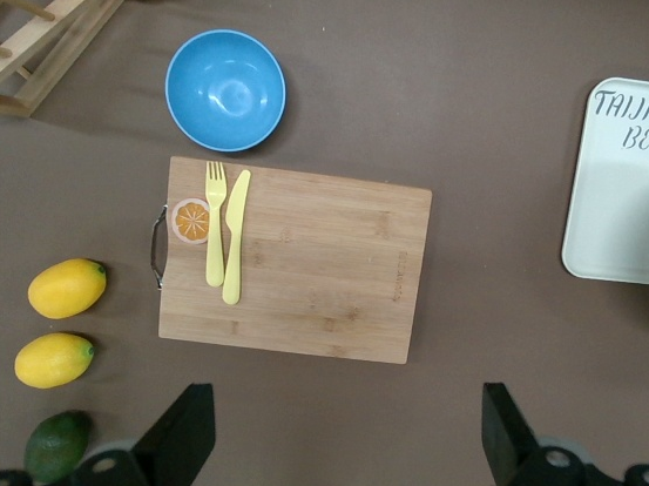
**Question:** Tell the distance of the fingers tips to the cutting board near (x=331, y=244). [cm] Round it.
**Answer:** The fingertips are 43 cm from the cutting board near (x=331, y=244).

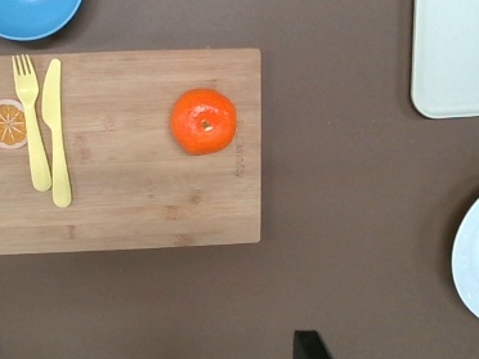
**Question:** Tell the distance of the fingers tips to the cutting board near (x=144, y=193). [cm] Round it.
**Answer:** The fingertips are 44 cm from the cutting board near (x=144, y=193).

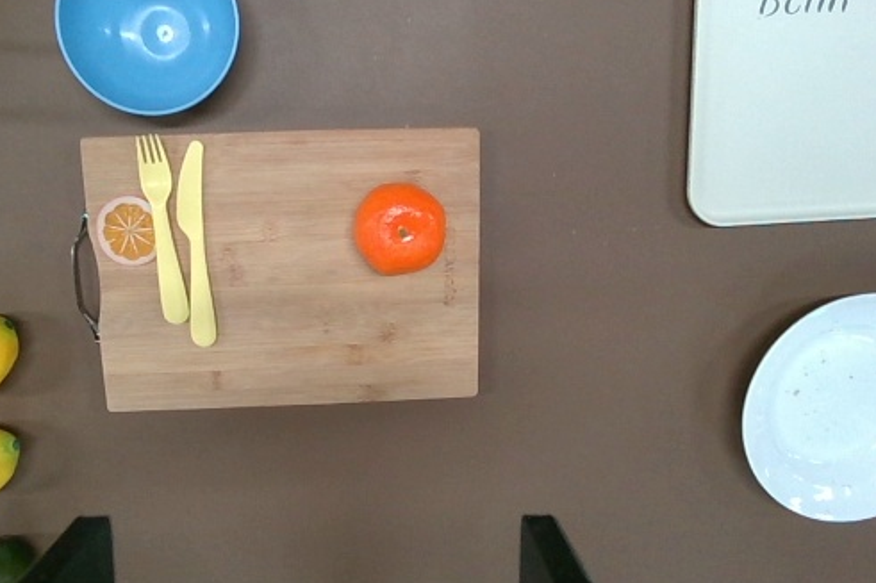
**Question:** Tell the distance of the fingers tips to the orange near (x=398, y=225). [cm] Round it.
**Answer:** The fingertips are 39 cm from the orange near (x=398, y=225).

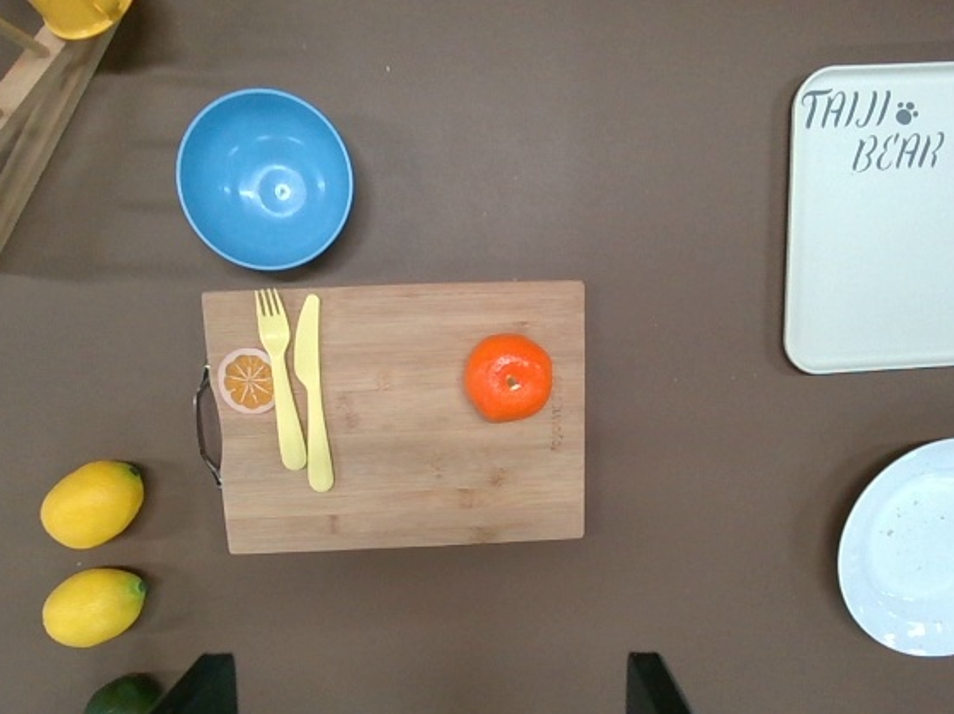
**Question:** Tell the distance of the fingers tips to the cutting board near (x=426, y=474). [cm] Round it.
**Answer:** The fingertips are 44 cm from the cutting board near (x=426, y=474).

